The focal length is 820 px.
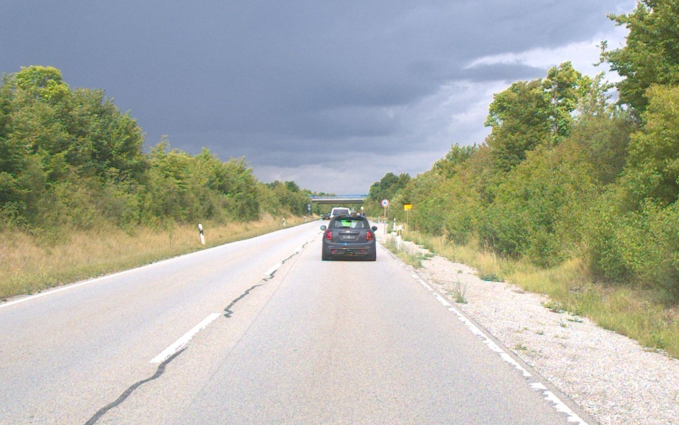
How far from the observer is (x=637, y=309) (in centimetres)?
1400

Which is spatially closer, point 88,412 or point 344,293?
point 88,412

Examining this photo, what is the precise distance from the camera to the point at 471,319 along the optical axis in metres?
12.0

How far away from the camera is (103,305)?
13.6 metres

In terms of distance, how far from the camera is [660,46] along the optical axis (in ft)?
69.7

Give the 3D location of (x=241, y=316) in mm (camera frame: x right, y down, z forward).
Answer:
(-1449, 1468, 12217)

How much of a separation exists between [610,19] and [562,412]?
18.6 meters

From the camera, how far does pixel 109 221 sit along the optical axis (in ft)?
123

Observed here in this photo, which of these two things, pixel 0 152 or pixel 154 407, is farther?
pixel 0 152

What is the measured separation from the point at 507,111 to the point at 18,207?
2900 centimetres

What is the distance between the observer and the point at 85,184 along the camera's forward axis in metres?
36.7

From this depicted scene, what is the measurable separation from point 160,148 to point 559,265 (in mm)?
36443

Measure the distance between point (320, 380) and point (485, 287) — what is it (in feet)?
40.7

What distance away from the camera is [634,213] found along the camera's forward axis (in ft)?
55.5

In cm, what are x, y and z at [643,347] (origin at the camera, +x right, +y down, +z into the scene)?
(413, 174, 1105)

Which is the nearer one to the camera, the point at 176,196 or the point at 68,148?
the point at 68,148

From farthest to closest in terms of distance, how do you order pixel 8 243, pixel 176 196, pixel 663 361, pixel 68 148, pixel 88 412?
pixel 176 196 > pixel 68 148 > pixel 8 243 > pixel 663 361 > pixel 88 412

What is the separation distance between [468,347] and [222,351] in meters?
2.80

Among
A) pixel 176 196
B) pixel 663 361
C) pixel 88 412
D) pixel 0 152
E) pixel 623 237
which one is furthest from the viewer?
pixel 176 196

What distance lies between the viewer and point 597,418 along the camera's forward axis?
6158 millimetres

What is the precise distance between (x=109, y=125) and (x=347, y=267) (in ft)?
78.7

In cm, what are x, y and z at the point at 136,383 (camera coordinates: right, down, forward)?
(-181, 145, 740)

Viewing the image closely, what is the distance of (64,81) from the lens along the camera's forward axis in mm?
38070
